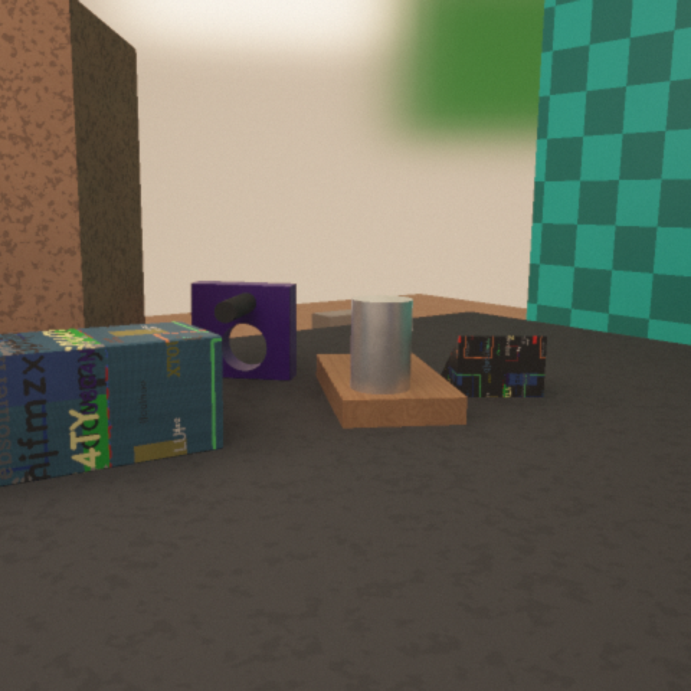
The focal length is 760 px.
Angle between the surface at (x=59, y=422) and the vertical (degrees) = 0
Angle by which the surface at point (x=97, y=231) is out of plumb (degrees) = 0
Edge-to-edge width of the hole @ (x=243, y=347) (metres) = 0.035
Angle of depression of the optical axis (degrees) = 10
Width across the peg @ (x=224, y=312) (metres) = 0.015
